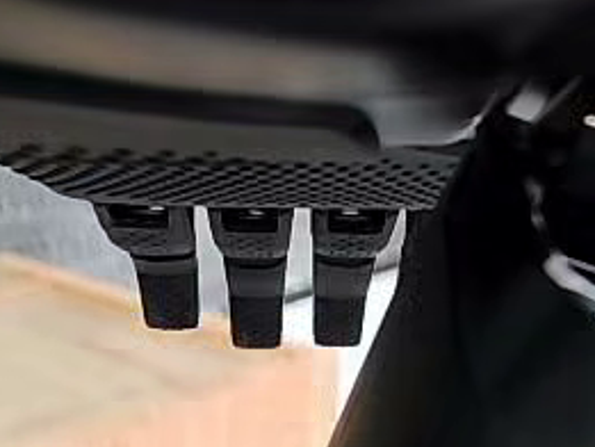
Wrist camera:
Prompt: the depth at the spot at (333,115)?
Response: It's about 65 mm away.

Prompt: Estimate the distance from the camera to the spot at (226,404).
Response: It's roughly 418 mm from the lens.

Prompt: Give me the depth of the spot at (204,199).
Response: The camera is 101 mm from the spot at (204,199).

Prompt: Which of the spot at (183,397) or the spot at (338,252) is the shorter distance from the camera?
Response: That's the spot at (338,252).

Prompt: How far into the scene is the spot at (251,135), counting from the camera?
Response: The spot at (251,135) sits about 69 mm away.

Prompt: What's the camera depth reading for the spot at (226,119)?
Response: The camera is 65 mm from the spot at (226,119).

